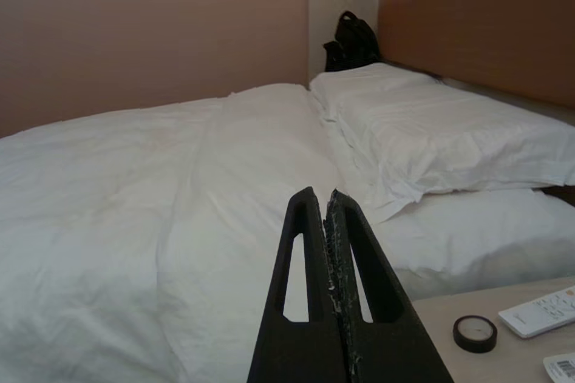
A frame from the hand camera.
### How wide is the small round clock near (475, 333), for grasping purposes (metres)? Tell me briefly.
0.055 m, roughly.

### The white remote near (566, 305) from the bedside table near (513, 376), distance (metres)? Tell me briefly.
Looks like 0.147 m.

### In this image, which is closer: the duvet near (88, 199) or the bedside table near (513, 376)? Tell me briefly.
The bedside table is nearer the lens.

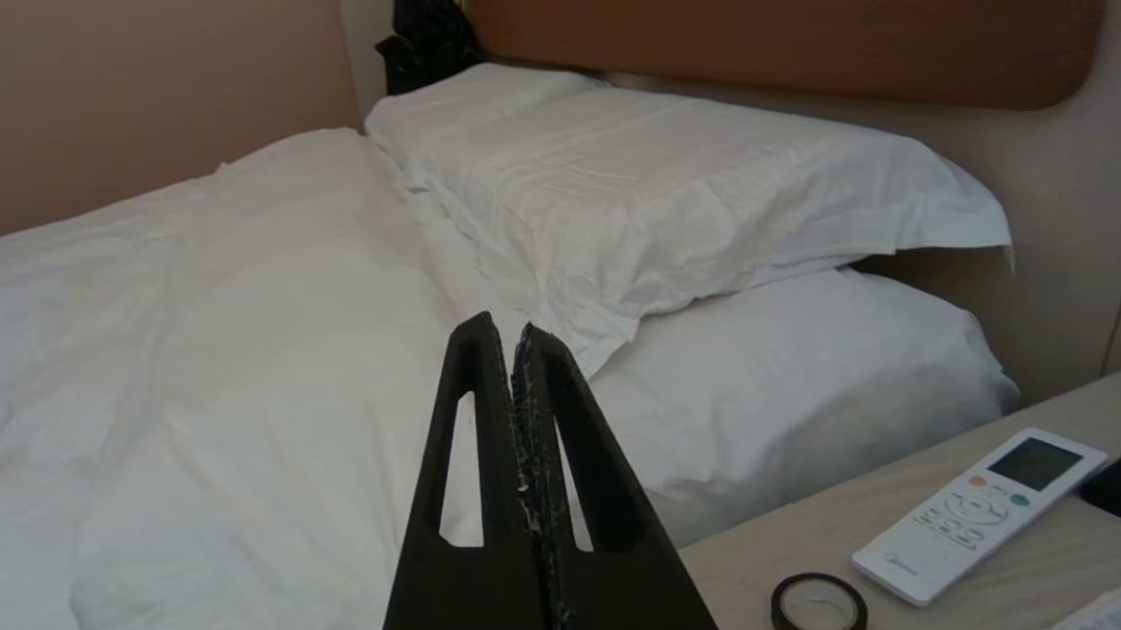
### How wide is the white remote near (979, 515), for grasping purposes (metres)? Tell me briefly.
0.054 m, roughly.

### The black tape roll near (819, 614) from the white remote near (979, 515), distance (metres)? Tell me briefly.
Looks like 0.134 m.

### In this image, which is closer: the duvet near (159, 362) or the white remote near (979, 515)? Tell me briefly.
The white remote is nearer the lens.

